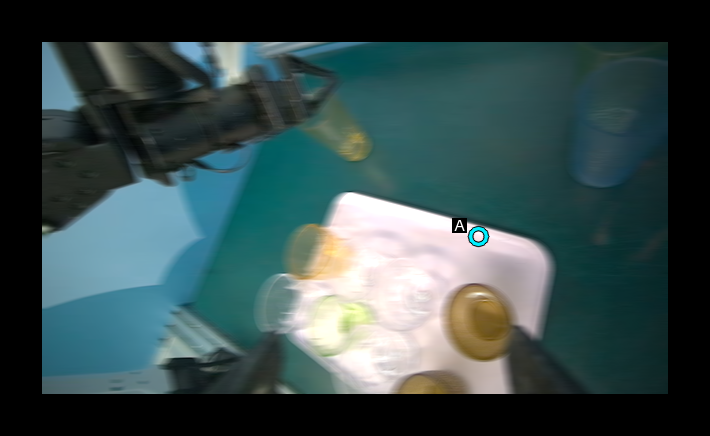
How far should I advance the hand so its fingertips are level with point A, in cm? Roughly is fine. About 27 cm.
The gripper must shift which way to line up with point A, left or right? Right.
